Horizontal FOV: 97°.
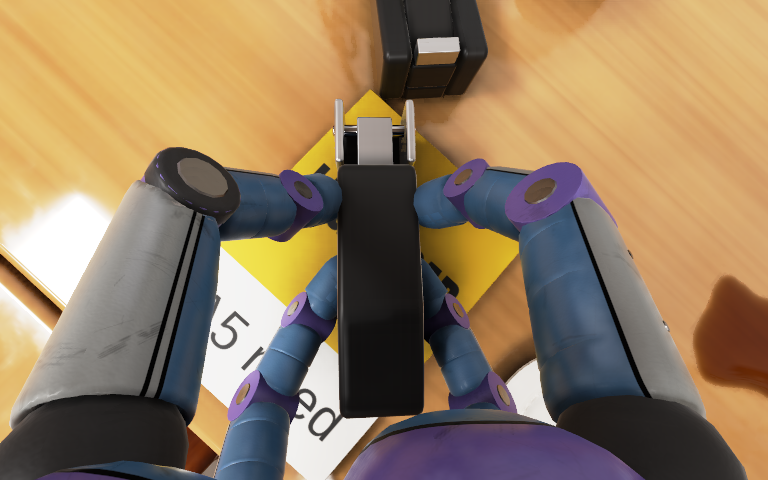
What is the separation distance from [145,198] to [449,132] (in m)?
0.20

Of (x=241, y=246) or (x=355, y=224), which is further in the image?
(x=241, y=246)

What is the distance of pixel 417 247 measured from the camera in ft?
0.48

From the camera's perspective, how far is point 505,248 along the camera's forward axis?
22.7cm

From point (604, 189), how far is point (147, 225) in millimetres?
274

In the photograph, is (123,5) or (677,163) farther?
(677,163)

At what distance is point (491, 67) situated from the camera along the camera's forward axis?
24.7 centimetres

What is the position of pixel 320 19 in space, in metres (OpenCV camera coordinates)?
(-0.045, -0.155, 0.240)

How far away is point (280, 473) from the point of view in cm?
12.1

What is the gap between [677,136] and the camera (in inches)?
9.98

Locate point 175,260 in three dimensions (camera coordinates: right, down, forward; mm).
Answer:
(-40, 4, 66)

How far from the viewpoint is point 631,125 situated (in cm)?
25.1

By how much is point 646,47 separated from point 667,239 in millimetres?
146

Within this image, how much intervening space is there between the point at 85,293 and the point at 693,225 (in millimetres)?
337

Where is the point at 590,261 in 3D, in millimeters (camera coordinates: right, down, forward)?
(41, 4, 68)

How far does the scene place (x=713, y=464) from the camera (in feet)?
0.14

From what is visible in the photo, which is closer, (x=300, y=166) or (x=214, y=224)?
(x=214, y=224)

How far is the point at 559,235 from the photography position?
0.08 meters

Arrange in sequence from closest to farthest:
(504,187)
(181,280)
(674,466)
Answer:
(674,466) → (181,280) → (504,187)

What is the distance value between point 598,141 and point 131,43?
13.09 inches

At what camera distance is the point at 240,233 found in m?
0.10

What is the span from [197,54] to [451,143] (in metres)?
0.18

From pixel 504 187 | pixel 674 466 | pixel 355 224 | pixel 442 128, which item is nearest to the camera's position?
pixel 674 466
